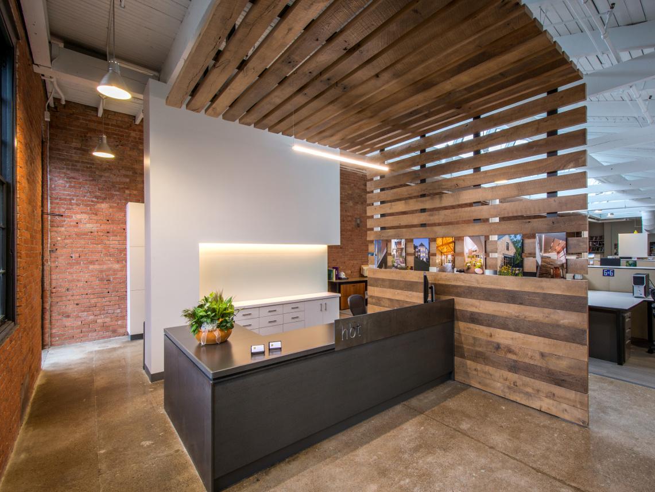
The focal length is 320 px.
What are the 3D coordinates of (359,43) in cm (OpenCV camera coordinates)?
(28, -176, 274)

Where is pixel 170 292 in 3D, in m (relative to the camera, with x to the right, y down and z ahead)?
(-2.13, 0.63, 4.30)

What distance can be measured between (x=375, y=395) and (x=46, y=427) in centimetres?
321

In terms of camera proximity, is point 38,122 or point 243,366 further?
point 38,122

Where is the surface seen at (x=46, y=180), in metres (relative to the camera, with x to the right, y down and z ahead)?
(-4.87, -1.14, 5.52)

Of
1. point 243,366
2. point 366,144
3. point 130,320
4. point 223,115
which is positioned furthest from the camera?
point 130,320

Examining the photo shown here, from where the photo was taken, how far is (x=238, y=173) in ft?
16.6

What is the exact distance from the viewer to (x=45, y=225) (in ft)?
18.1

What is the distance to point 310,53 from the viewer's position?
285cm

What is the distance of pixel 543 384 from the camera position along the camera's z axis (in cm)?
315

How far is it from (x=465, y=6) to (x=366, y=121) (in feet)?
6.20

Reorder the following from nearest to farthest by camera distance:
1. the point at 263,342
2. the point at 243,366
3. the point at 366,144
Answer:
the point at 243,366 < the point at 263,342 < the point at 366,144

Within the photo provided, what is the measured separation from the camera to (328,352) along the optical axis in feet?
8.83

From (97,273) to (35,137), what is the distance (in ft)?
8.70

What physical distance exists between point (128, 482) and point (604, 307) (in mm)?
5986

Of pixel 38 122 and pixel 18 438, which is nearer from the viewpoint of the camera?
pixel 18 438

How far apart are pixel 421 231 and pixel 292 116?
2273 millimetres

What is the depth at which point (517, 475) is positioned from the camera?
2317 millimetres

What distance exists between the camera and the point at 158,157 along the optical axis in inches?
168

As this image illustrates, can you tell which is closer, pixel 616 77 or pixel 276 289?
pixel 616 77

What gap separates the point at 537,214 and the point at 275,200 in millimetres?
3858

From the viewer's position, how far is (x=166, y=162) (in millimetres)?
4328

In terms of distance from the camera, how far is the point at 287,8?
2850 mm
